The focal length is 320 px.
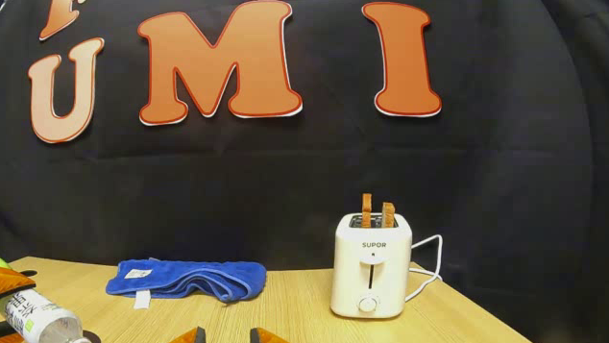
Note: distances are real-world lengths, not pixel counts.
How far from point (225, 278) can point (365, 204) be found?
30.0cm

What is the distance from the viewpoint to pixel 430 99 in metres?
0.599

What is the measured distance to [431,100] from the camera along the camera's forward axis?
0.599m

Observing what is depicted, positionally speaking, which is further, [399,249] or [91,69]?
[91,69]

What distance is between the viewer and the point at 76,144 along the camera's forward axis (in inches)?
24.53

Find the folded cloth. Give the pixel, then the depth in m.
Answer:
(187, 281), 0.533 m

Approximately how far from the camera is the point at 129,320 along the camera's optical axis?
0.395 metres

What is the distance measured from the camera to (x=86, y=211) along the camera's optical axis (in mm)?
630

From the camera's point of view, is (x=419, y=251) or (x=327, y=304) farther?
(x=419, y=251)

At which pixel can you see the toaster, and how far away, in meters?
[371,266], 0.425 meters

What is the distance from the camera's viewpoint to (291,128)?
2.074ft

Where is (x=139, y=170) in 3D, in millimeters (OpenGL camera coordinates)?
(-380, 8, -637)

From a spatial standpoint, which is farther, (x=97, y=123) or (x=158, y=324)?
(x=97, y=123)

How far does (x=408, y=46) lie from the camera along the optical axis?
593mm

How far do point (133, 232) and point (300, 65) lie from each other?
58.9 cm

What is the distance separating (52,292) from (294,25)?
0.866 m

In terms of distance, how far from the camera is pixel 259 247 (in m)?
0.657

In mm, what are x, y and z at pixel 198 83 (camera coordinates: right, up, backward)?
(-226, 230, -631)

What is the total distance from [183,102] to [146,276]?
457 mm
